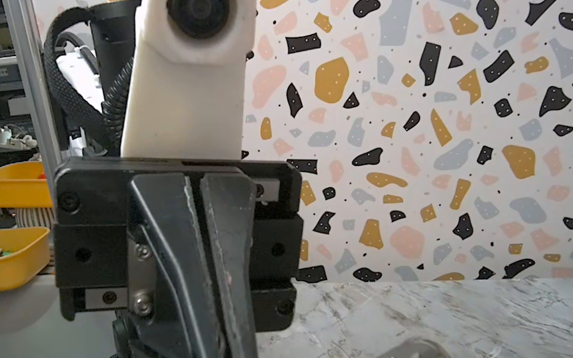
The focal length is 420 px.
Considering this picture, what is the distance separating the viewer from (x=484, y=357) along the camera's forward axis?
539 mm

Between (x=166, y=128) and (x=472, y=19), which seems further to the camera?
(x=472, y=19)

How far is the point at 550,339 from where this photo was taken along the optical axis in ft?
1.874

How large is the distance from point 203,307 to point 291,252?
8.0cm

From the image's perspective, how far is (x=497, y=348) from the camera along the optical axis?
1.821 feet

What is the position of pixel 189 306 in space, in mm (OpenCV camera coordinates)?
(-26, 31, 106)

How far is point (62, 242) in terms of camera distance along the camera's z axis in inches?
5.76

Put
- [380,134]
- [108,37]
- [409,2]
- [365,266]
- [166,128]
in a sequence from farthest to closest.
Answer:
[365,266] > [380,134] > [409,2] > [108,37] > [166,128]

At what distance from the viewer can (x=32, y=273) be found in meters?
0.721

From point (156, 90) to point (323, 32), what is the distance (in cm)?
56.1

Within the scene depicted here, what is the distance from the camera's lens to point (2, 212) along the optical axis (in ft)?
3.409

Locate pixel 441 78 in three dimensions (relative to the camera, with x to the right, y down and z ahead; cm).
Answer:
(23.3, -14.2, 69.6)

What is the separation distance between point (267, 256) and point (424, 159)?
59.7 centimetres

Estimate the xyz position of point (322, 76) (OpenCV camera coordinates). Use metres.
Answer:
(0.052, -0.151, 0.693)

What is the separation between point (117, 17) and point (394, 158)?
586 millimetres

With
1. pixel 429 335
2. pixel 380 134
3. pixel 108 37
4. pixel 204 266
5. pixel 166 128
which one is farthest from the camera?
pixel 380 134

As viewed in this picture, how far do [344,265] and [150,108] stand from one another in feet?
2.172

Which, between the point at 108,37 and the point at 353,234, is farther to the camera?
the point at 353,234

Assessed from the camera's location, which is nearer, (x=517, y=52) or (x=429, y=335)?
(x=429, y=335)

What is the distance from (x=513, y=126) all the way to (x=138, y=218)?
70.3cm

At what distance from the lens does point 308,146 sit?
0.722 m

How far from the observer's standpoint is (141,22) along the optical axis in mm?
137

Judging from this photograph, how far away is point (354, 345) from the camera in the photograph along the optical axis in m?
0.563
